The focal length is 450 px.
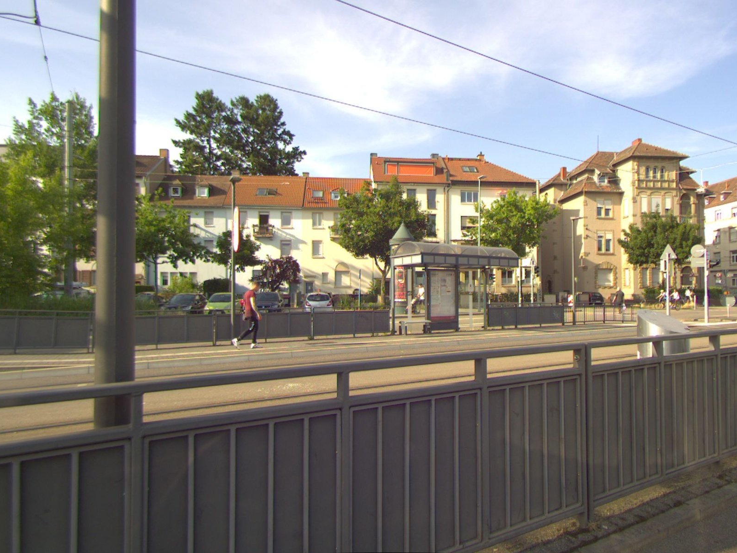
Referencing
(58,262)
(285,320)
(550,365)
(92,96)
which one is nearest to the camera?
(92,96)

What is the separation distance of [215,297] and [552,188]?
1750 inches

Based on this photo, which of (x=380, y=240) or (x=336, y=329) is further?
(x=380, y=240)

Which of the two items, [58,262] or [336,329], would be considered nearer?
[336,329]

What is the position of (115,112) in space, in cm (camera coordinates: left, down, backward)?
(81, -51, -151)

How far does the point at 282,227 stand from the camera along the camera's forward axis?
48.4 meters

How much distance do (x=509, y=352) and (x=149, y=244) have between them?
21857 millimetres

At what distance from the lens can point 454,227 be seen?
4935cm

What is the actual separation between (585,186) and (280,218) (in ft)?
111

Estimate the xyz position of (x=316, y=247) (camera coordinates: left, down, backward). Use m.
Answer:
(5.45, -2.98, -48.78)

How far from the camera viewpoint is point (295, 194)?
4934cm

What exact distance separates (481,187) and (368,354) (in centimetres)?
4229

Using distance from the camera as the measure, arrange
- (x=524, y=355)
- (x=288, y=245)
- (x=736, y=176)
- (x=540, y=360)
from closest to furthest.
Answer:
(x=540, y=360)
(x=524, y=355)
(x=288, y=245)
(x=736, y=176)

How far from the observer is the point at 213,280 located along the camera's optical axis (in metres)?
42.0

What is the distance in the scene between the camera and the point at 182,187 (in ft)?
163

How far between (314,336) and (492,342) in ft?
17.4

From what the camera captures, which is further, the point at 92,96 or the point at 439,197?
the point at 439,197

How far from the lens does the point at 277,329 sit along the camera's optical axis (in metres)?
13.6

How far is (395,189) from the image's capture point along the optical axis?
39.5 m

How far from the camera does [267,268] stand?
38888 mm

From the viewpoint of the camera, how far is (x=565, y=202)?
53.9 metres

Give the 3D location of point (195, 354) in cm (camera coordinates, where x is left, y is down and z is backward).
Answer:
(367, 160, -987)

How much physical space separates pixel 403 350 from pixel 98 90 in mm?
10731
